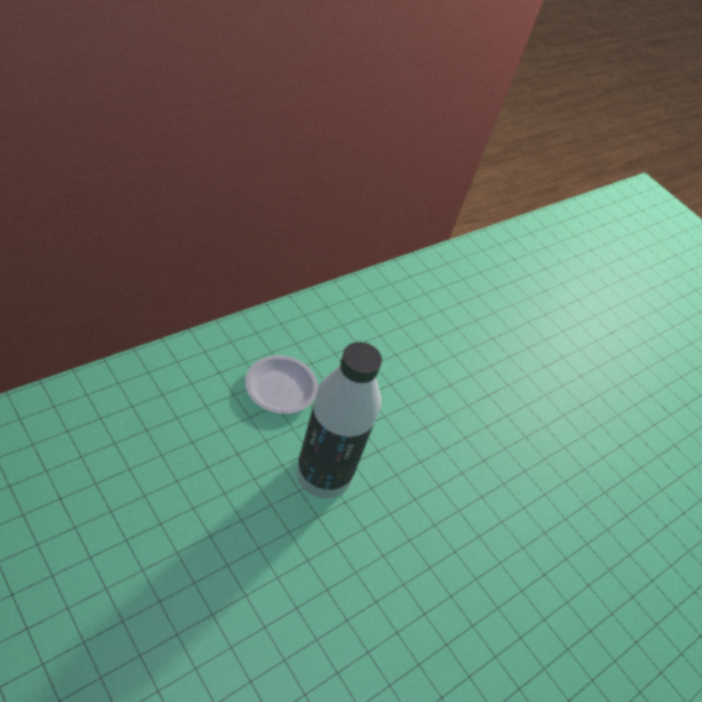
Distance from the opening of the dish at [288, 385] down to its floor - 0.008 metres
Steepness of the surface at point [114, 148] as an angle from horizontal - 90 degrees
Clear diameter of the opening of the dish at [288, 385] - 0.061 metres
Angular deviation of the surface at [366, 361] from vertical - 90 degrees
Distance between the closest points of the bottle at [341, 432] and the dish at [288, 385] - 0.037 metres
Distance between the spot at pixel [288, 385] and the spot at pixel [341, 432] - 0.159 metres
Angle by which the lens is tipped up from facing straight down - 42 degrees
